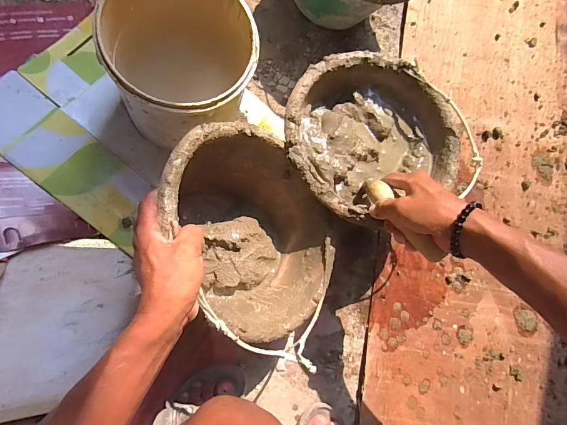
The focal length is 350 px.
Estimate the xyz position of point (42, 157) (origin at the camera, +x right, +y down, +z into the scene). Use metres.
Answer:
(-0.340, -0.077, 0.501)

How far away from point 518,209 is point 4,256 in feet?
2.66

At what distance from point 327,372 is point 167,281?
15.32 inches

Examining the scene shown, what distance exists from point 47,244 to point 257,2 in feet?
1.71

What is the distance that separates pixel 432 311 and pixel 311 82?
43.1 centimetres

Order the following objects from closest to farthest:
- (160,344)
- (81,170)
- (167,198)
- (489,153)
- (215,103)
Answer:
1. (160,344)
2. (167,198)
3. (215,103)
4. (81,170)
5. (489,153)

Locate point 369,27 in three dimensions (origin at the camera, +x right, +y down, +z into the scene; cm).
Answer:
(16.4, -35.3, 67.8)

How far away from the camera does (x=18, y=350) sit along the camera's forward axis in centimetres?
44.3

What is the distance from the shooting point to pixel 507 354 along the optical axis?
605mm

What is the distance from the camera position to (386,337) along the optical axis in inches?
23.76

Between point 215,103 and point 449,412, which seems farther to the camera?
point 449,412

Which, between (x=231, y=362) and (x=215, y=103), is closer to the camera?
(x=215, y=103)

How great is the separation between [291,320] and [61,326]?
30.8 cm

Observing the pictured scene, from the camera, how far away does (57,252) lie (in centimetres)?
49.3

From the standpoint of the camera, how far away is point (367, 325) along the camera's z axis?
0.61 meters

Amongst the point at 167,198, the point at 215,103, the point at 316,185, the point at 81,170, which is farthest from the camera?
the point at 81,170

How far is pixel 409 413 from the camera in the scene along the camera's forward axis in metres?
0.58

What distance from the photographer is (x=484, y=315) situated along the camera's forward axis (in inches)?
24.25

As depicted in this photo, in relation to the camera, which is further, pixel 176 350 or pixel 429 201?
pixel 176 350

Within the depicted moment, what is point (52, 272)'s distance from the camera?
48.5cm

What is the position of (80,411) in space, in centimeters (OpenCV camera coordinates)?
(-16.5, 16.2, 28.9)

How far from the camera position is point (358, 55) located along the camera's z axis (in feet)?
1.64

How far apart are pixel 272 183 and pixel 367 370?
35.1cm
